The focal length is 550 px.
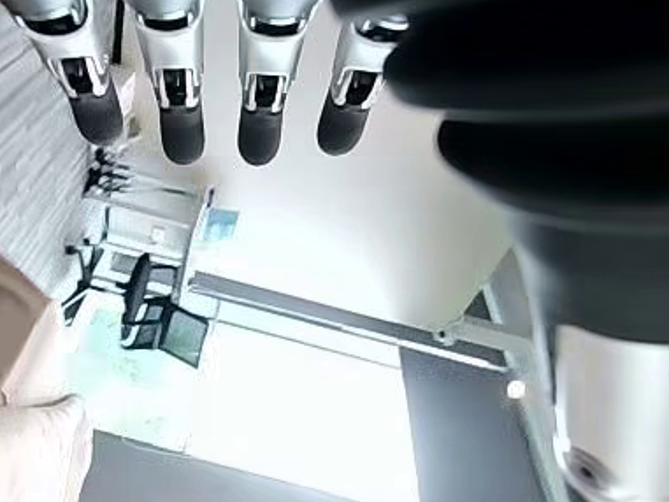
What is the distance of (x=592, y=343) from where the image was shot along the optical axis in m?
0.095

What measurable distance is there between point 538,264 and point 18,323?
0.793 m

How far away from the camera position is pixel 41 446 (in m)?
0.715

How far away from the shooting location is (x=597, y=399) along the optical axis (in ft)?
0.335

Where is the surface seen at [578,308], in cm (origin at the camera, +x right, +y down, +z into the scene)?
(3.8, 0.9, 9.2)

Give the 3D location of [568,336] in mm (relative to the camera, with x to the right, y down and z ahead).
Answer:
(39, 15, 99)

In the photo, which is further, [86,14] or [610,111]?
[86,14]

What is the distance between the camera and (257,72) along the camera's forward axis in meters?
0.144

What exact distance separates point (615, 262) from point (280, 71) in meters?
0.095

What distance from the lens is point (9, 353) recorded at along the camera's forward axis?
68.3 cm

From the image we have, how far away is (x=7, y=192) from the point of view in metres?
1.820

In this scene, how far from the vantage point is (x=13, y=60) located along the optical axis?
65.53 inches

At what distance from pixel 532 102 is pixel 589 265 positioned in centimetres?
2.7

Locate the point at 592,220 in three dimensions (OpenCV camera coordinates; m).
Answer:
(0.033, -0.004, 0.078)

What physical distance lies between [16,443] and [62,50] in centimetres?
70.8

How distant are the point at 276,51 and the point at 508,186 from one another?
3.06 inches

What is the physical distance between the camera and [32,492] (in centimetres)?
71.2

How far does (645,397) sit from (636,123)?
47mm

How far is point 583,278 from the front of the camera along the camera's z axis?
0.284 feet
